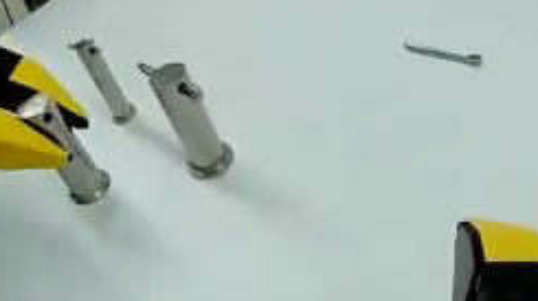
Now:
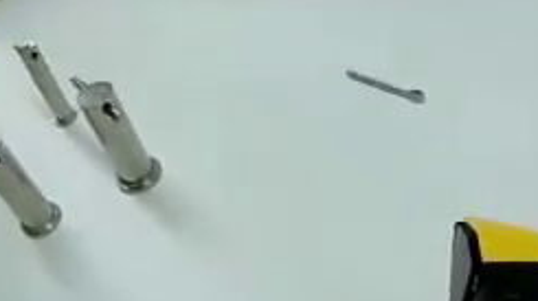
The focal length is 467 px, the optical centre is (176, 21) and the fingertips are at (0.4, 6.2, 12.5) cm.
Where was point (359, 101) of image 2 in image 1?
[416, 71]
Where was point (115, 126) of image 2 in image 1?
[189, 106]
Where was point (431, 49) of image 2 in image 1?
[478, 19]
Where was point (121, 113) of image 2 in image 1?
[198, 90]
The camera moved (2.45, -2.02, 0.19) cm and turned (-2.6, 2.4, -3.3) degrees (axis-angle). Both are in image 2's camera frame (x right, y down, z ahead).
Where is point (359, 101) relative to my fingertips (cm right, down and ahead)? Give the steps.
Match in image 1: (416, 71)
Lens distortion: noticeable, but triangulation still works here
With the camera's turn undone = (416, 71) rotated by (2.6, -2.4, 3.3) degrees = (388, 62)
Disparity in y = 62 - 101 = -39 px
Pixels from centre = 62 - 21 = 41 px
Depth = (focal length * move down - pixels from centre * move ahead) / disparity = (467 * (-2.02) - 41 * 0.19) / (-39) = (-943.34 - 7.79) / (-39) = -951.13 / (-39) = 24.4 cm
Right of the camera ~ 10.2 cm
Down from the camera ~ 4.4 cm
Offset = (right, down, depth) - fingertips = (10.2, 4.4, 24.4) - (0.4, 6.2, 12.5) = (9.8, -1.8, 11.9) cm
Between the fingers? no
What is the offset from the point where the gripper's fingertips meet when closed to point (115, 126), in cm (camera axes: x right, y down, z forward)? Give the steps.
Match in image 1: (189, 106)
Lens distortion: small
With the camera's turn undone = (189, 106) rotated by (2.6, -2.4, 3.3) degrees = (165, 84)
Disparity in x = 165 - 115 = 50 px
Pixels from centre = 165 - 176 = -11 px
Depth = (focal length * move right - pixels from centre * move ahead) / disparity = (467 * 2.45 - (-11) * 0.19) / 50 = (1144.15 - (-2.09)) / 50 = 1146.24 / 50 = 22.9 cm
Right of the camera = (x - centre x) * depth / focal length = (115 - 176) * 22.9 / 467 = -3.0 cm
Down from the camera = (y - centre y) * depth / focal length = (126 - 21) * 22.9 / 467 = 5.1 cm
Offset = (right, down, depth) - fingertips = (-3.0, 5.1, 22.9) - (0.4, 6.2, 12.5) = (-3.4, -1.1, 10.4) cm
Between the fingers? no
